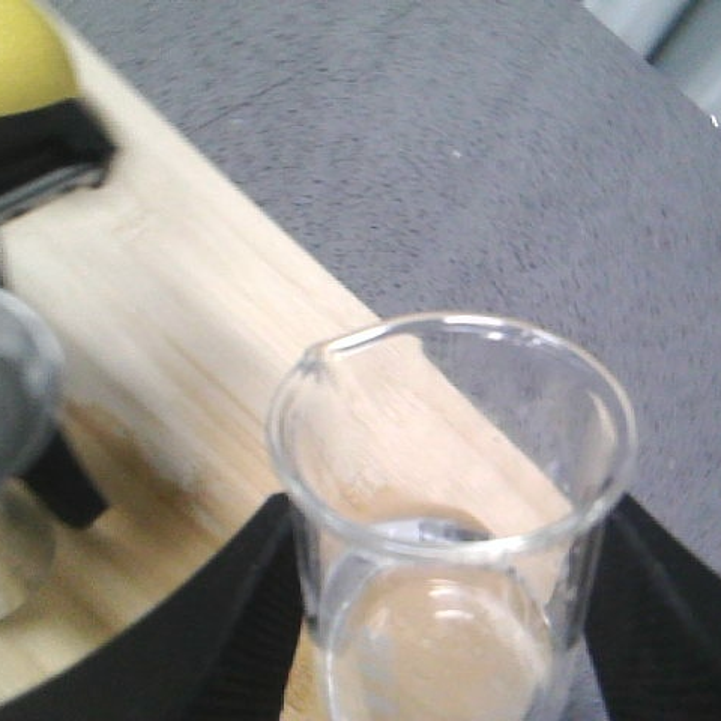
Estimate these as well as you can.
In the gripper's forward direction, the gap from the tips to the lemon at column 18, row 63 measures 17.4 cm.
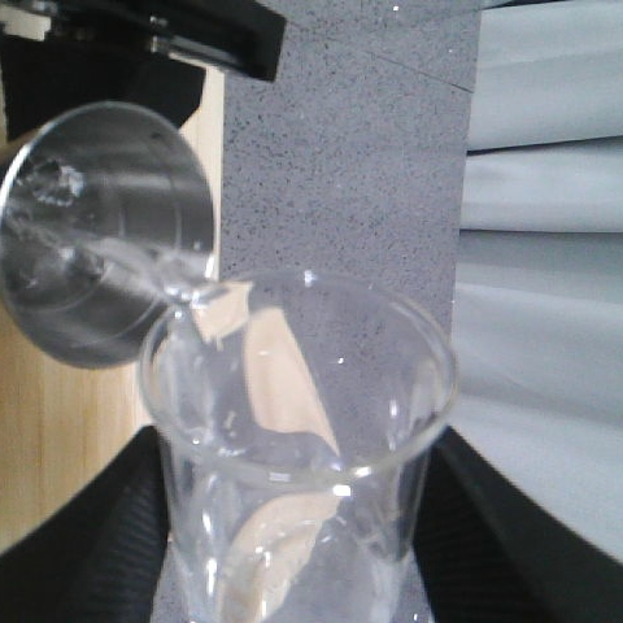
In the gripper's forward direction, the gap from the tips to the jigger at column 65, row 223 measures 2.8 cm.
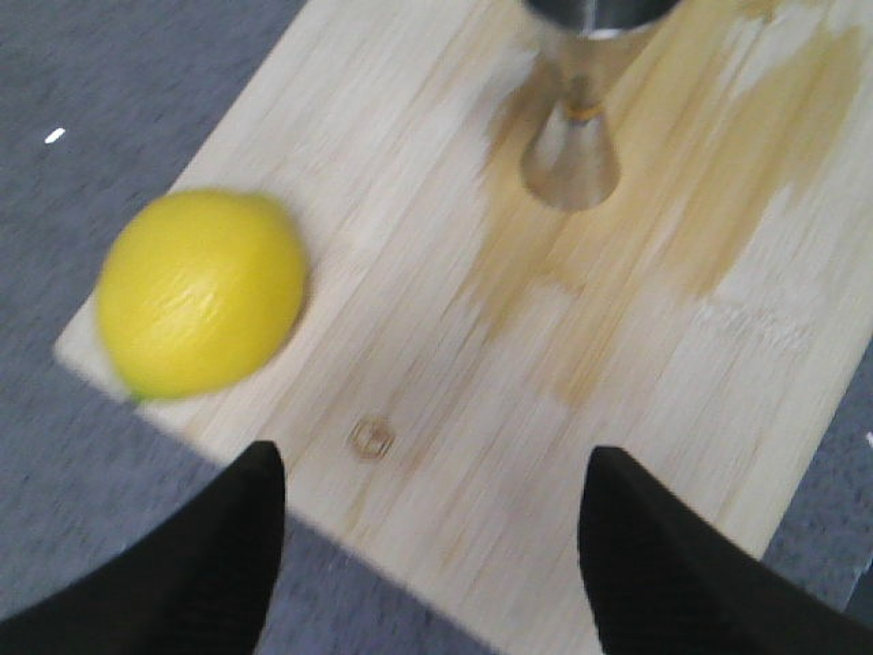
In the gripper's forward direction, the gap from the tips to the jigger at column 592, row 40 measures 8.4 cm.
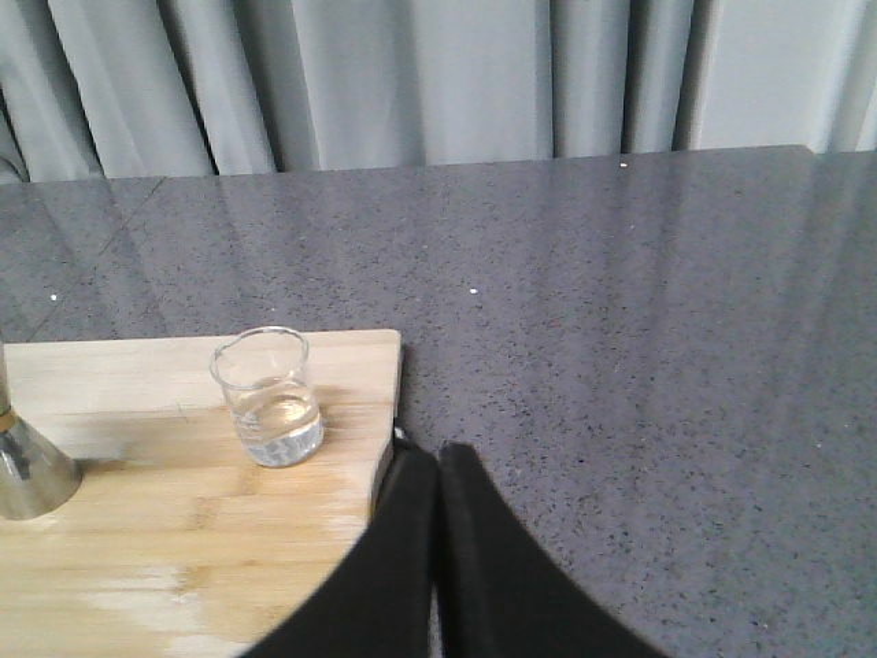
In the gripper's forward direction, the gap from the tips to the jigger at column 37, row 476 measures 18.9 cm.
